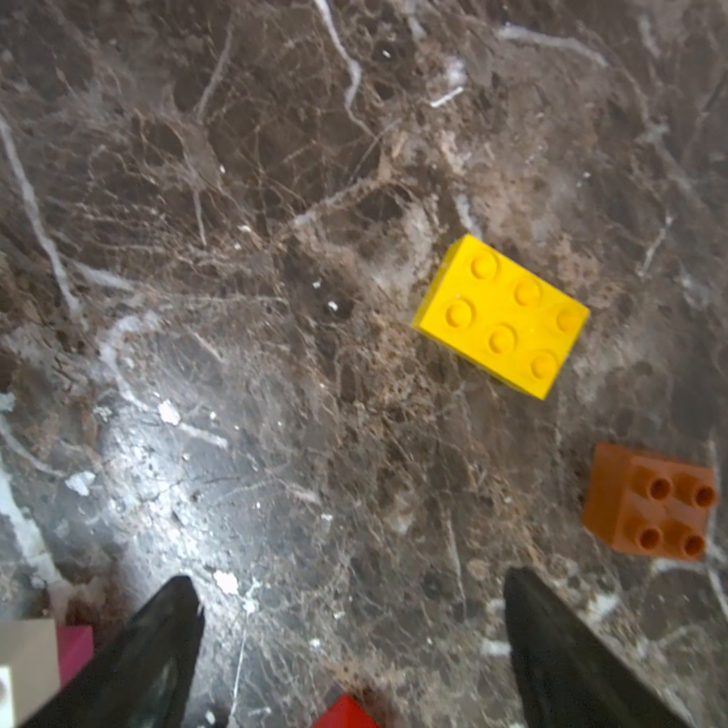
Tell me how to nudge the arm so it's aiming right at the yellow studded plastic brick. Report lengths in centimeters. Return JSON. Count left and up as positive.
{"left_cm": -4.4, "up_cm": 4.3}
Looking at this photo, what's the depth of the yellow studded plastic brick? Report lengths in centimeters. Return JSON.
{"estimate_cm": 13.2}
